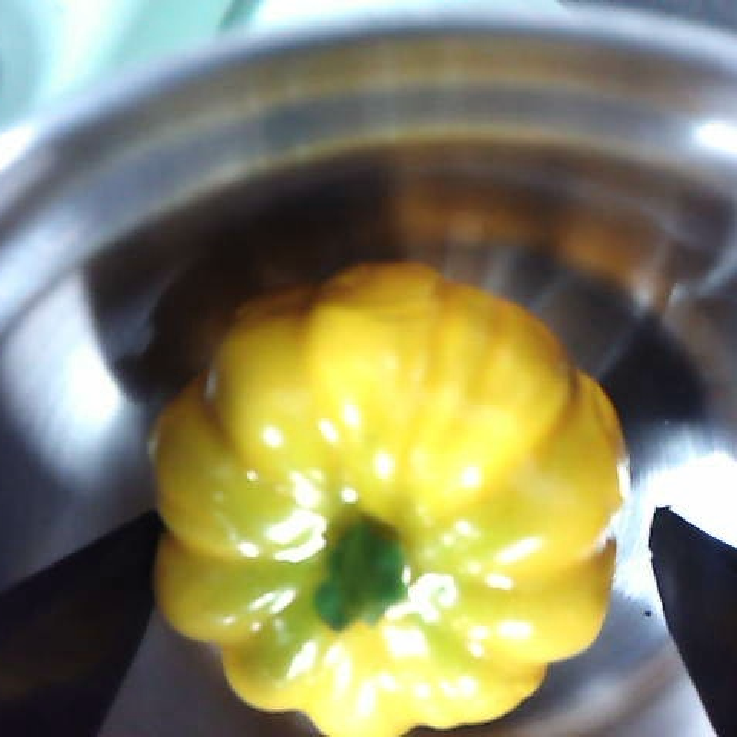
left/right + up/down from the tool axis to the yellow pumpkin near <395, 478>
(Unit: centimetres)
Left 0.3 cm, up 2.4 cm
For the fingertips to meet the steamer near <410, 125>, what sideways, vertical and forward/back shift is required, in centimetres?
Left 0.0 cm, up 6.7 cm, forward 3.0 cm
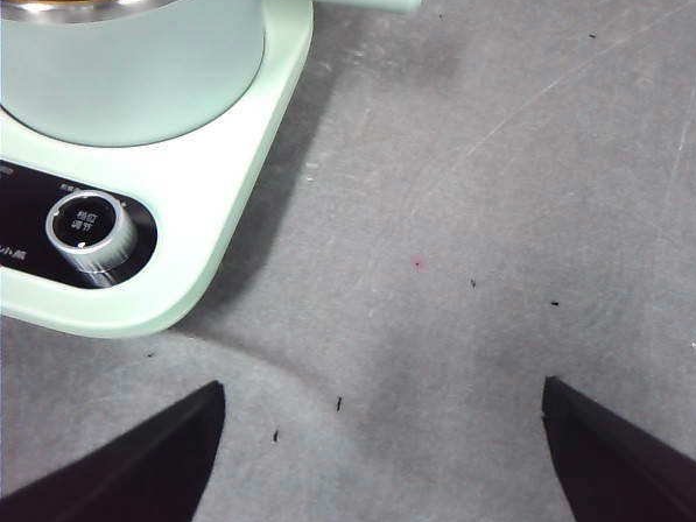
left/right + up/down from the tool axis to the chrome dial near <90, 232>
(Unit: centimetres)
Left 12.9 cm, up 0.4 cm
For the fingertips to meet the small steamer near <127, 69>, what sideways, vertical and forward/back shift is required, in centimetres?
Left 11.2 cm, up 7.1 cm, forward 14.3 cm
